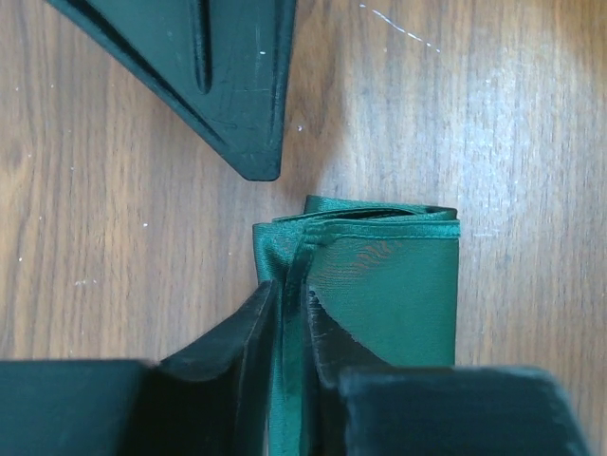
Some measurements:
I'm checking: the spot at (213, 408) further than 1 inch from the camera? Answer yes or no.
Yes
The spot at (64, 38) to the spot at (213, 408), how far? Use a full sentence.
distance from the spot at (64, 38) to the spot at (213, 408) is roughly 9.1 inches
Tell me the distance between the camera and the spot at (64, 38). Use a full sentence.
Looking through the camera, the spot at (64, 38) is about 7.8 inches away.
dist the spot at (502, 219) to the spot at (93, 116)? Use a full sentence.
Between the spot at (502, 219) and the spot at (93, 116), the distance is 8.5 inches.
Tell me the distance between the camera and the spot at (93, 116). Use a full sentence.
In camera coordinates, the spot at (93, 116) has a depth of 7.7 inches.
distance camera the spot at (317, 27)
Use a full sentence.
The distance from the camera to the spot at (317, 27) is 7.2 inches.
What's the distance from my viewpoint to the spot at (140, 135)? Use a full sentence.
The depth of the spot at (140, 135) is 7.6 inches.
